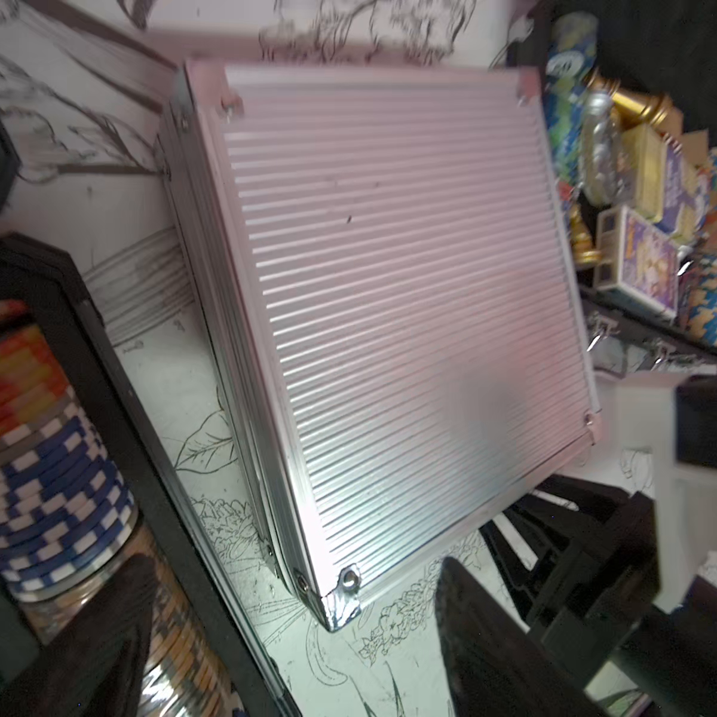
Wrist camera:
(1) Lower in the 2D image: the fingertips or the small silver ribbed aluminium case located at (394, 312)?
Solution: the fingertips
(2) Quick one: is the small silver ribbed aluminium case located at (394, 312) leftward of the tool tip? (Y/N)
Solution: N
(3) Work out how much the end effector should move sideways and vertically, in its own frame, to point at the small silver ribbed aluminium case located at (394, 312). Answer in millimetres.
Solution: right 42, up 23
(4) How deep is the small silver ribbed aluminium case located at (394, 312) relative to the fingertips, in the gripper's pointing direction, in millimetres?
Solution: 102
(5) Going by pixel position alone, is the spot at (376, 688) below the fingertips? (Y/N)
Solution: Y
